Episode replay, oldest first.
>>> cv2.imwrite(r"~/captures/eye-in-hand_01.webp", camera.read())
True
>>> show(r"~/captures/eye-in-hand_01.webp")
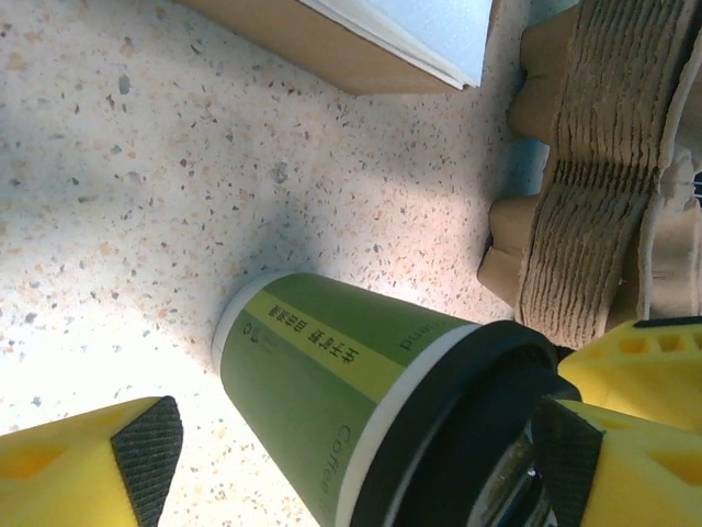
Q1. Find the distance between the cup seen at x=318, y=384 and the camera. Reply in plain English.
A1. Approximately 0.121 meters.

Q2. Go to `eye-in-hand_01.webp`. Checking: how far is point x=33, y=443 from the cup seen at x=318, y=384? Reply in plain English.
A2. About 0.067 meters.

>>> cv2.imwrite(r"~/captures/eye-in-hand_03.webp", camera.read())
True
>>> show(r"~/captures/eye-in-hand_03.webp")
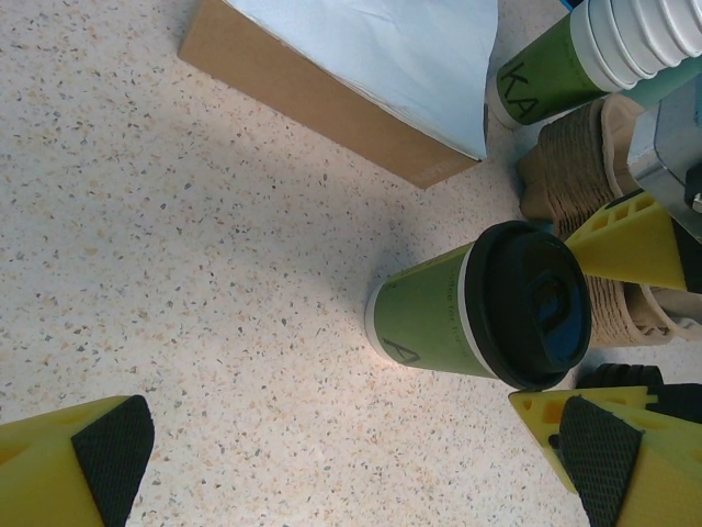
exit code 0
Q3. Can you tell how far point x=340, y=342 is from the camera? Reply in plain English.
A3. The camera is 0.280 meters from point x=340, y=342.

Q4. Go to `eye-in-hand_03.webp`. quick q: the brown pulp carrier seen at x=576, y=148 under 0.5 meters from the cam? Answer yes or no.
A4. Yes.

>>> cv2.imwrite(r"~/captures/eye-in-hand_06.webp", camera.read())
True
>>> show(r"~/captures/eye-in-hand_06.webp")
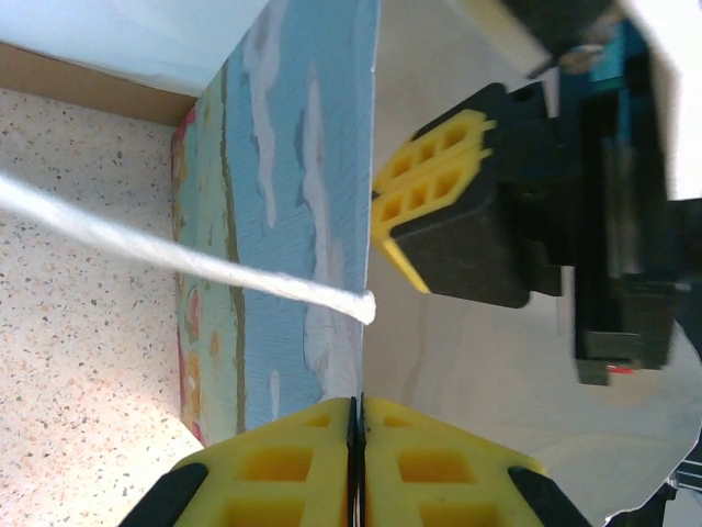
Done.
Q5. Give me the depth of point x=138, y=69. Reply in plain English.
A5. 0.260 meters from the camera.

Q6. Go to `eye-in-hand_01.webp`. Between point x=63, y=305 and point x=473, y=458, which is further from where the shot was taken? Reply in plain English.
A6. It would be point x=63, y=305.

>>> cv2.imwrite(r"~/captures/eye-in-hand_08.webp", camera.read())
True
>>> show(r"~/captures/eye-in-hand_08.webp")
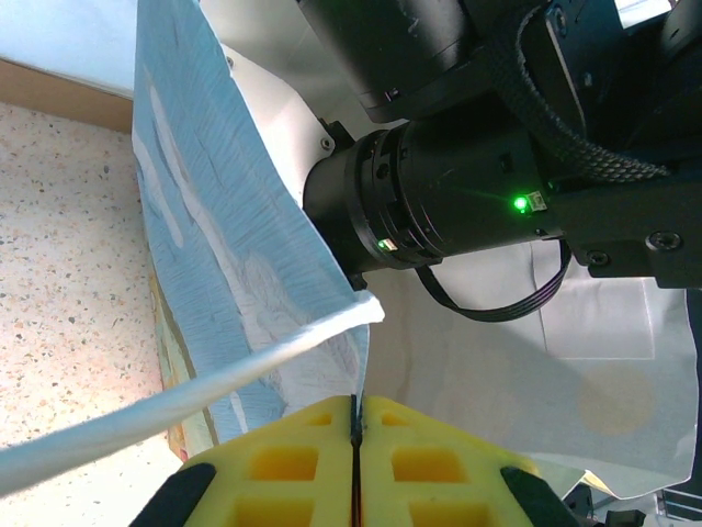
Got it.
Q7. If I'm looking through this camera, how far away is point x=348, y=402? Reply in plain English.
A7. Estimated at 0.084 meters.

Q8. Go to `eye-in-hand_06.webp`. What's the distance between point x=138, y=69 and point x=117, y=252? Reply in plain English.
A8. Roughly 0.122 meters in a straight line.

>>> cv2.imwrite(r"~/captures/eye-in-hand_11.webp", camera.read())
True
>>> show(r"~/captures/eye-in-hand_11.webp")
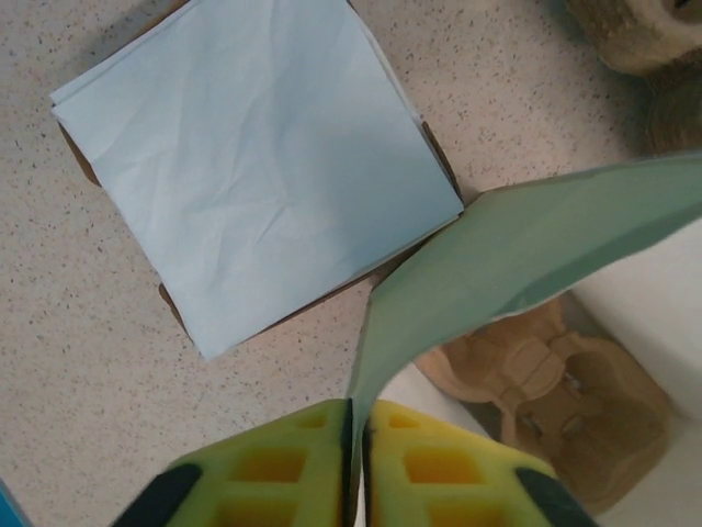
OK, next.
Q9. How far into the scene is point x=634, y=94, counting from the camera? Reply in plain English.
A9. Somewhere near 0.295 meters.

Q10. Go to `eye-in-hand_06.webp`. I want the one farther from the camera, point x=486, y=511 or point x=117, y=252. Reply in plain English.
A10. Point x=117, y=252 is the farther one.

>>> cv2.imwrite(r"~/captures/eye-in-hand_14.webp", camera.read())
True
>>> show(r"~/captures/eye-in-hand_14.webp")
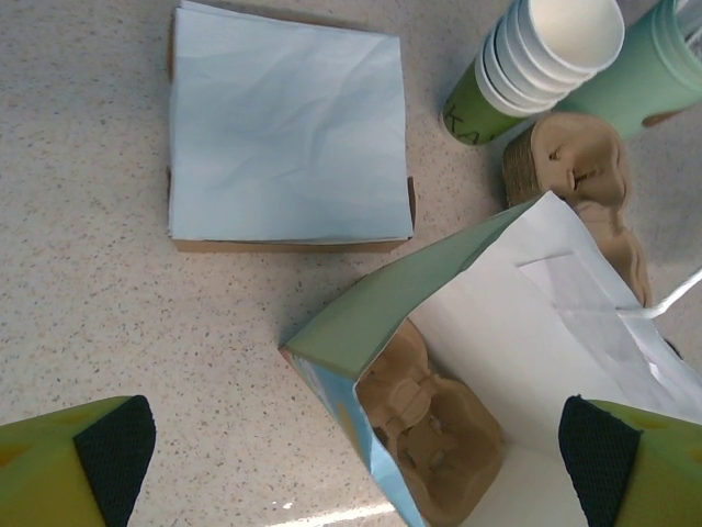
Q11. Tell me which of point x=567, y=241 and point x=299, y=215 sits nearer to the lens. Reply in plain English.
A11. Point x=567, y=241 is nearer the lens.

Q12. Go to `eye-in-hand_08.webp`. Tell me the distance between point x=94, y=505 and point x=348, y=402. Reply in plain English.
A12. I'd say 0.268 meters.

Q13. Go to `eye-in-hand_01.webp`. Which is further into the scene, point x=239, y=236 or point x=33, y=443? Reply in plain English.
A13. Point x=239, y=236 lies farther out.

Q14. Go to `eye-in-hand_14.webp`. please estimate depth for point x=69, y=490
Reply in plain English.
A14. Approximately 0.068 meters.

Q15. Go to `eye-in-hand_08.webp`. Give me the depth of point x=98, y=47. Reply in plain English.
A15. I'd say 0.251 meters.

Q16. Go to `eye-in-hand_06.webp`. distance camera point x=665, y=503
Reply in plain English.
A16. Roughly 0.387 meters from the viewpoint.

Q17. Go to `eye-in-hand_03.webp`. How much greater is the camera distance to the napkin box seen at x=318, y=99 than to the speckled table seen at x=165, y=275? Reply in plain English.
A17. By about 0.039 meters.

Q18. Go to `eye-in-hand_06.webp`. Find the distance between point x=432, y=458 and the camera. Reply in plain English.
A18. Depth: 0.069 meters.

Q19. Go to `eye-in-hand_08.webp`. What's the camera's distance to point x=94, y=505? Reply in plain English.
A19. About 0.262 meters from the camera.

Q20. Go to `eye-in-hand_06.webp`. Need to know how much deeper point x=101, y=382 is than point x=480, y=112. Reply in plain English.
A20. Just about 0.146 meters.

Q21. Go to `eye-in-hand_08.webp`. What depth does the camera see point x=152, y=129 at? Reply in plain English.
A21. 0.160 meters from the camera.

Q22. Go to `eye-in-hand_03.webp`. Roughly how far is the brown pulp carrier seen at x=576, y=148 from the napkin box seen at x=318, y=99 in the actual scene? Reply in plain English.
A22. They're about 0.232 meters apart.

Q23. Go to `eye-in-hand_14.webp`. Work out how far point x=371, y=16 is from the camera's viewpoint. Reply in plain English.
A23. Roughly 0.479 meters from the viewpoint.

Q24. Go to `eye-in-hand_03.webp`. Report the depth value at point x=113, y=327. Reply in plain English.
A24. 0.209 meters.

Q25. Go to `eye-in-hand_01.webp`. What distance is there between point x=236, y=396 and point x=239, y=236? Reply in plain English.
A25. That's roughly 0.062 meters.

